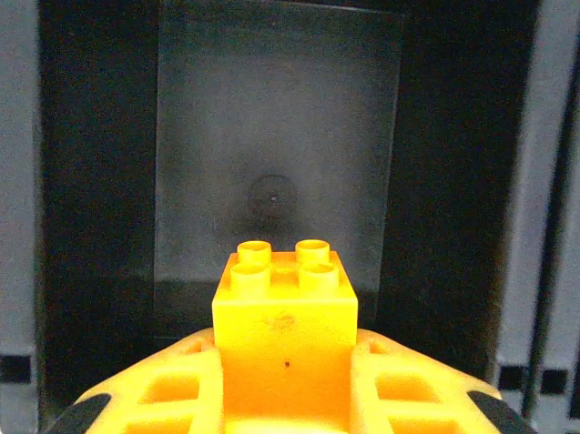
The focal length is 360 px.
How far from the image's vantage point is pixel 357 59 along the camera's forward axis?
14.4cm

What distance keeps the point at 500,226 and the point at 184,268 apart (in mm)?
117

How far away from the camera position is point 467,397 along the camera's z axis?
6.1cm

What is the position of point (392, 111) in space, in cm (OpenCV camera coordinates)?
(4.2, -4.3, 14.8)

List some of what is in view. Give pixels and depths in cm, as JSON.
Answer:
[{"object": "black open-topped plastic bin", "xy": [271, 136], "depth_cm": 14.6}, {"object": "small yellow-orange studded plastic brick", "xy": [283, 299], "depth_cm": 7.7}]

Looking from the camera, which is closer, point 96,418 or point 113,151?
point 96,418

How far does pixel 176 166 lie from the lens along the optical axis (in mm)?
145

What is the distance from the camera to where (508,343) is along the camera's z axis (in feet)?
0.272

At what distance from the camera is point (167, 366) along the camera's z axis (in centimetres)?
7.0

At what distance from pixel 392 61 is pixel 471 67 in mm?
52

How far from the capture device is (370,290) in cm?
15.7

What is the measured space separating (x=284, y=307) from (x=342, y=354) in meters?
0.018

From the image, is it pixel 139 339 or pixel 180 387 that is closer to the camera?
pixel 180 387

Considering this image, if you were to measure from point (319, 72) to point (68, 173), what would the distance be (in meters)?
0.101

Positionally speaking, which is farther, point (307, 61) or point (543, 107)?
point (307, 61)

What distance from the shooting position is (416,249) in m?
0.125

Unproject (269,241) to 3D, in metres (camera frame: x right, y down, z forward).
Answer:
(-0.009, 0.010, 0.151)

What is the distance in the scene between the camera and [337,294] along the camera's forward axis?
7.9 centimetres
